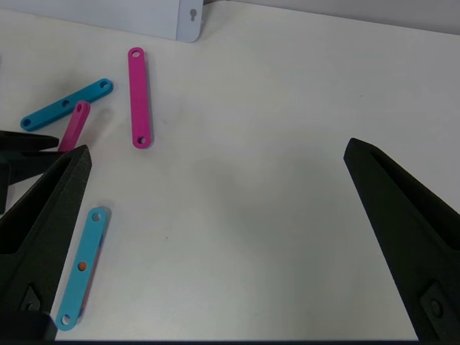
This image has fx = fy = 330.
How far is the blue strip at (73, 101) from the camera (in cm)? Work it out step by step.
Real size ≈ 12.0 cm
Endpoints: (22, 127), (112, 83)
Apparent size = √((112 - 22)² + (127 - 83)²) = 100 px
Distance = focal length × real size / apparent size = 330 × 12.0 / 100 = 39.6 cm
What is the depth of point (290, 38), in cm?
39.9
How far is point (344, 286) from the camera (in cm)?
31.1
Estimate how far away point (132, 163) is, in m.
0.37
